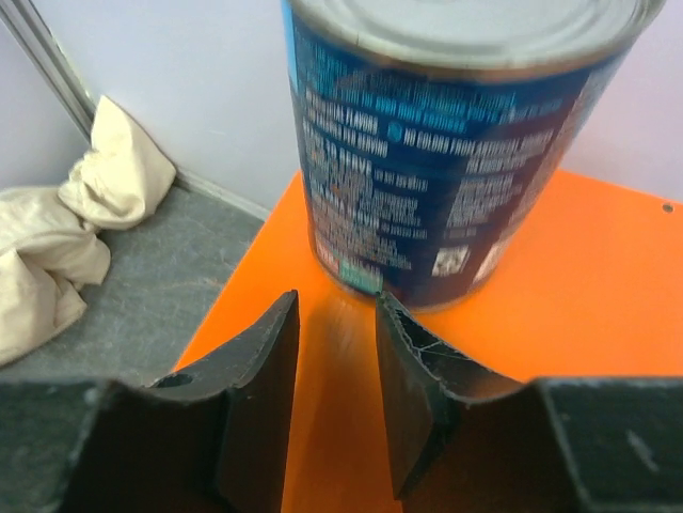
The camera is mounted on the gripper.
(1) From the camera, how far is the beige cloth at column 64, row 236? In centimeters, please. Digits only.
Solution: 50.6
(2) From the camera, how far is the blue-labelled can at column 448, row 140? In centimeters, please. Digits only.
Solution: 8.7
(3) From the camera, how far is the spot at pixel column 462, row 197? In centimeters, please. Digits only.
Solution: 10.2
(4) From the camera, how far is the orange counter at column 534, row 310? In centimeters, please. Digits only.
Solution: 16.8
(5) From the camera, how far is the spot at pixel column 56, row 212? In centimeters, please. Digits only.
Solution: 53.8
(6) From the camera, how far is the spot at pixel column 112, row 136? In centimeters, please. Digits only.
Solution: 59.4
